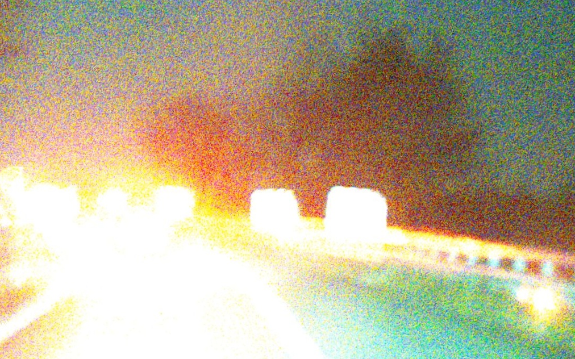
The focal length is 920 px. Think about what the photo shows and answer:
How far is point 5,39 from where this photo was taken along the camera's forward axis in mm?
25270

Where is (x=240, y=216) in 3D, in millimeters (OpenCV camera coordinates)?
(-2080, 1566, 40447)

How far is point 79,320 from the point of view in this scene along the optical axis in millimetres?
12428

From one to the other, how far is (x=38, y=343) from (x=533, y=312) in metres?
7.55

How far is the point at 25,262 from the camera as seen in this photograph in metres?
24.9

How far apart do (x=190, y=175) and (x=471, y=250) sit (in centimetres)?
3764

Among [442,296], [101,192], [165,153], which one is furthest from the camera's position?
[101,192]

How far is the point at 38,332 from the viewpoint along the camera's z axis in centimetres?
1257

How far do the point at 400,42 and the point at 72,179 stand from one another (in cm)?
3482

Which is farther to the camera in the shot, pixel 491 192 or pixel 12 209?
pixel 12 209

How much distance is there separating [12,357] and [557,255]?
28.9ft

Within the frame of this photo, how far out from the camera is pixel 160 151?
55.2 metres

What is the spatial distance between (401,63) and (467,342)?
87.3 feet

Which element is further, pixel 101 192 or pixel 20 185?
pixel 20 185

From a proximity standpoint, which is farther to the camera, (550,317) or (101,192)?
(101,192)

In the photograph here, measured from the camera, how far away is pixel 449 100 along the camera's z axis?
38.7 meters

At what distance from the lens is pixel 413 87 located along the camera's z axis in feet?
124

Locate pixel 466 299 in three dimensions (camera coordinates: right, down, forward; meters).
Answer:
(3.31, 2.11, 16.96)

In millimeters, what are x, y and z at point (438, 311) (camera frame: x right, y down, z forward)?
(2530, 2095, 15290)

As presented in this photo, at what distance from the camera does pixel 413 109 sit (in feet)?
122

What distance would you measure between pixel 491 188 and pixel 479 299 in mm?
35611

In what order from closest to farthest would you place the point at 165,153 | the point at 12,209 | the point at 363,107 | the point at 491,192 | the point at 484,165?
the point at 363,107, the point at 484,165, the point at 491,192, the point at 165,153, the point at 12,209

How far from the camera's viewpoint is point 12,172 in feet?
241
